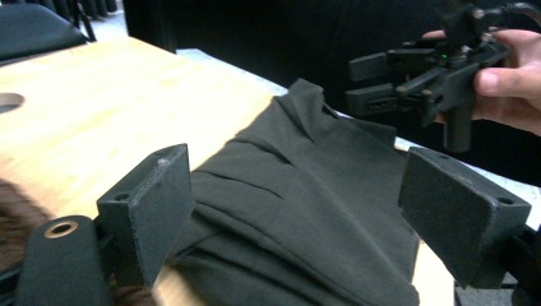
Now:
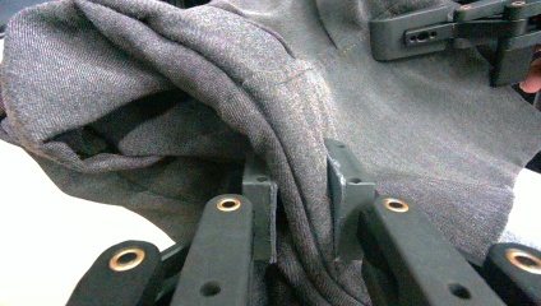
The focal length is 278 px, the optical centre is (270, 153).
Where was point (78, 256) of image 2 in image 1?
hidden
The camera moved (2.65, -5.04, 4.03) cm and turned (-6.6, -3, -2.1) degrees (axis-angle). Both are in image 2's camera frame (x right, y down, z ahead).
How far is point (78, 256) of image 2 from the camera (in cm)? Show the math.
Match in image 1: hidden, so can't triangulate
Depth ≈ 20.8 cm
